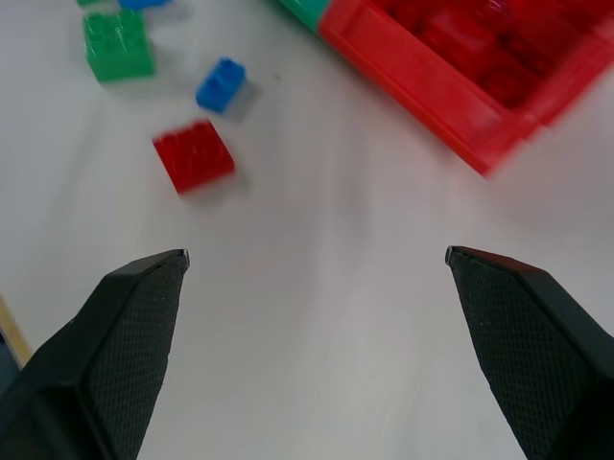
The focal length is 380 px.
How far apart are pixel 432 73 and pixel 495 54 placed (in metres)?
0.036

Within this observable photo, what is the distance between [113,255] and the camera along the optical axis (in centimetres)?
18.5

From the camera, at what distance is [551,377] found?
63mm

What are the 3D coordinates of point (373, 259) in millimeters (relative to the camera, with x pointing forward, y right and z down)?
(192, 37, 15)

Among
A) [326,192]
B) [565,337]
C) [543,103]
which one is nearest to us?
[565,337]

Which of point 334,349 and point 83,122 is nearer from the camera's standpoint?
point 334,349

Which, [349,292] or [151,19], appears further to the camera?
[151,19]

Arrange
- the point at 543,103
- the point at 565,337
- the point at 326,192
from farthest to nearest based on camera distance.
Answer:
the point at 326,192 → the point at 543,103 → the point at 565,337

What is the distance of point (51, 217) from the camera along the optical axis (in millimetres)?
192

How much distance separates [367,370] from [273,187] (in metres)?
0.105

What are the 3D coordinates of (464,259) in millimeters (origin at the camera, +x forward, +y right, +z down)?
(95, 41, 7)

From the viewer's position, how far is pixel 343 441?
15.6 cm

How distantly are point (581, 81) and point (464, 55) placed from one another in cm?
5.9

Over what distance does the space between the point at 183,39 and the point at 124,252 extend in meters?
0.149

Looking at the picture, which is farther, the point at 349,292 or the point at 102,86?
the point at 102,86

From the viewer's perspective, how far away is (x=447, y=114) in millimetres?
203

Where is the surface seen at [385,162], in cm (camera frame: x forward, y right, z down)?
(21.7, 4.8, -3.9)

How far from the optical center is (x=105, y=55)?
199 millimetres

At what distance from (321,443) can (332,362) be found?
0.106ft

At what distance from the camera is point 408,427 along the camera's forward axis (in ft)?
0.520

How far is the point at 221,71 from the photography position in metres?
0.213

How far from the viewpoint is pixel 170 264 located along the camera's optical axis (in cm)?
8.9

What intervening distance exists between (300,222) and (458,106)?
0.339ft
